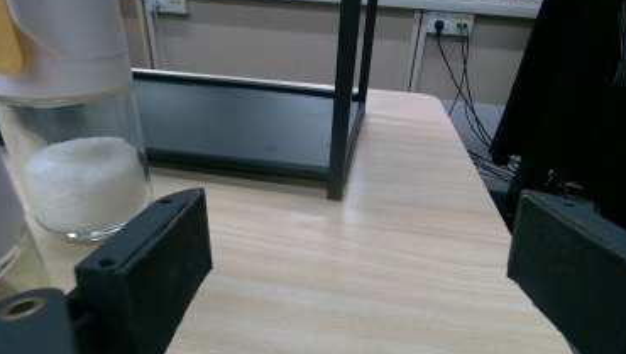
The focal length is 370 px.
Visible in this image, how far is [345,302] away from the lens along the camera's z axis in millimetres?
172

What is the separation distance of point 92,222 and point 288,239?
0.103 meters

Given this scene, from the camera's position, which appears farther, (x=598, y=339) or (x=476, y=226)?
(x=476, y=226)

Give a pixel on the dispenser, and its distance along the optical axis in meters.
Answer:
(68, 105), 0.162 meters

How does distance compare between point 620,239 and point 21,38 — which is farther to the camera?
point 21,38

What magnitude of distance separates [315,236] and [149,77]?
1.154ft

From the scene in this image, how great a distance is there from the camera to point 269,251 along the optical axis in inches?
7.97

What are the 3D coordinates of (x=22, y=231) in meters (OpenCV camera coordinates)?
(-0.067, 0.013, 0.086)

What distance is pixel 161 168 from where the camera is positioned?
0.929 feet

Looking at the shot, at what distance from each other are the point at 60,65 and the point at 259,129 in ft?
0.611

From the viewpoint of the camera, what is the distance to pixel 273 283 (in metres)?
0.181

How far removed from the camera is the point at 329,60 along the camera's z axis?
1.612 metres

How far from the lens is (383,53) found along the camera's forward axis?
5.130 feet

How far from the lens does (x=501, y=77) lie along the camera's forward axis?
1.529 m

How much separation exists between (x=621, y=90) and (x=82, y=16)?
129.6cm

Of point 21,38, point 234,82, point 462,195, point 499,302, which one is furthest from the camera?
point 234,82

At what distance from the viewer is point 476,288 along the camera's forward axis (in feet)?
0.599

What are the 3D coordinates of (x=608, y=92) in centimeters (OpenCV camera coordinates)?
(86.3, -24.7, 104.3)
